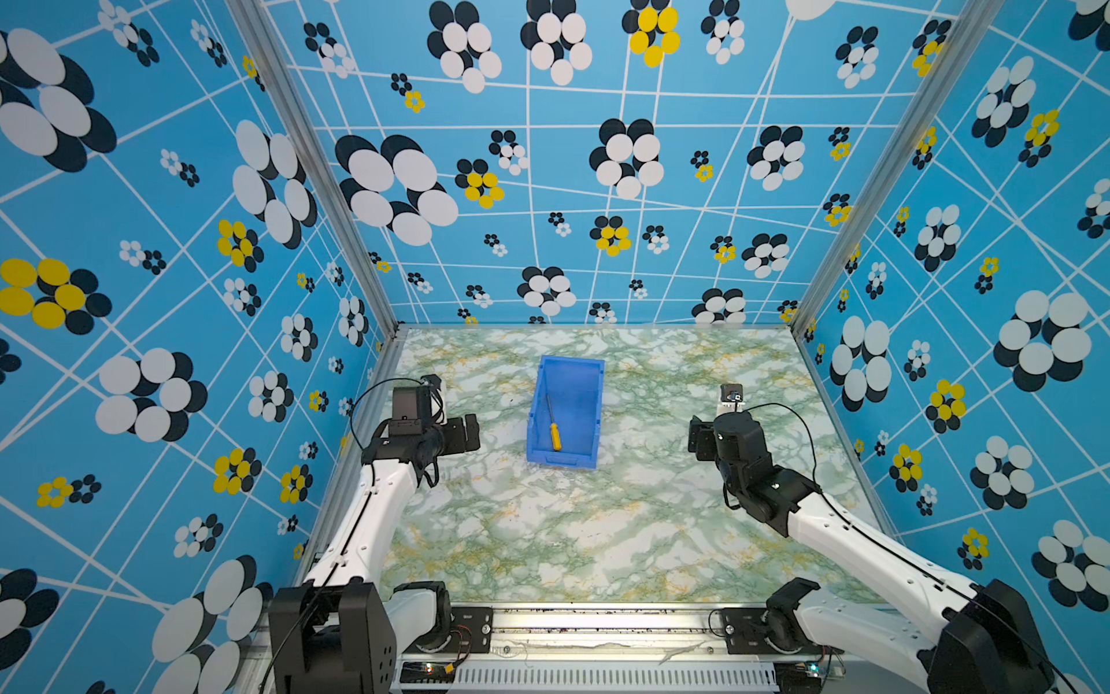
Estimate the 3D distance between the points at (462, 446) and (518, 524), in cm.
23.2
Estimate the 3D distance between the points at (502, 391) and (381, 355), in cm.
40.6
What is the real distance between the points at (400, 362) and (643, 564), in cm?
78.7
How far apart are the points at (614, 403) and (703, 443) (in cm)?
33.7
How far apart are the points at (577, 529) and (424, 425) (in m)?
0.393
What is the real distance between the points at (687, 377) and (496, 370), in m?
0.502
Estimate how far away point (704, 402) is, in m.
1.061
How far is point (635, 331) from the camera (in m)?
1.219
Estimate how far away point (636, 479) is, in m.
0.930
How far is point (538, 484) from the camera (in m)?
0.927
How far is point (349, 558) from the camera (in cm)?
44.0
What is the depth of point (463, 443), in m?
0.761
